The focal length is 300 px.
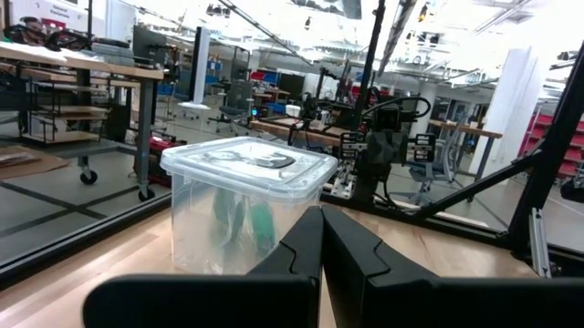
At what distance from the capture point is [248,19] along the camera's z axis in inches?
193.85

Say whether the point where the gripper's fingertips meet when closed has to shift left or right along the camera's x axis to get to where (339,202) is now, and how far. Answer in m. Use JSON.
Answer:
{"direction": "right", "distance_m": 0.107}

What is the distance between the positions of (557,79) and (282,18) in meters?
4.35

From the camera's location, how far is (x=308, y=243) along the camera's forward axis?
7.3cm

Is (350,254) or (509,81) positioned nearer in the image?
(350,254)

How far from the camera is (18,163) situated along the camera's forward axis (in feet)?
5.27

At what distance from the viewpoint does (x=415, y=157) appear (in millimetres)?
595

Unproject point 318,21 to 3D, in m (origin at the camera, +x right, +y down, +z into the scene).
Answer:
(0.401, -2.430, 4.923)

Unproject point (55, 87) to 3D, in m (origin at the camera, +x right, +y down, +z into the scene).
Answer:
(-1.806, -0.595, 2.211)

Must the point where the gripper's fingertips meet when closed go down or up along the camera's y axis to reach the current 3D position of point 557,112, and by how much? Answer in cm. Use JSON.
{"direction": "up", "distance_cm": 13.3}

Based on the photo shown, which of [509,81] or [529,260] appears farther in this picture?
[509,81]

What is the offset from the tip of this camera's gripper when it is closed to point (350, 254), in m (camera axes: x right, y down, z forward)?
(0.004, 0.002, -0.038)

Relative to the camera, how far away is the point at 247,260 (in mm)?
379

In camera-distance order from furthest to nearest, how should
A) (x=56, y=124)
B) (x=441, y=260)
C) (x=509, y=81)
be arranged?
1. (x=509, y=81)
2. (x=56, y=124)
3. (x=441, y=260)

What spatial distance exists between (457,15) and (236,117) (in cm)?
380.6

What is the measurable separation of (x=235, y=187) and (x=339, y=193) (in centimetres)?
47.0

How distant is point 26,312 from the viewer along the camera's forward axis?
11.59 inches

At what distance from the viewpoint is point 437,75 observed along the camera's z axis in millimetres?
4996

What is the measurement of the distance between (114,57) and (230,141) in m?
1.75

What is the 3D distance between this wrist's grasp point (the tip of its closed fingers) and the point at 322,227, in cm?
2.6

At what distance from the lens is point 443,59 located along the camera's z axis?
494.1 cm

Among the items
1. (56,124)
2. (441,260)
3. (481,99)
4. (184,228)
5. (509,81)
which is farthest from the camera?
(481,99)

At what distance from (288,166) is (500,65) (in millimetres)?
5640

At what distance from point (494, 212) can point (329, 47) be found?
349.7 cm

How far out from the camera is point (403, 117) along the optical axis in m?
0.60

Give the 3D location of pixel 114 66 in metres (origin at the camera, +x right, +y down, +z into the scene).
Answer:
(-1.040, -0.583, 1.698)

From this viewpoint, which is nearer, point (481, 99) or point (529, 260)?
point (529, 260)
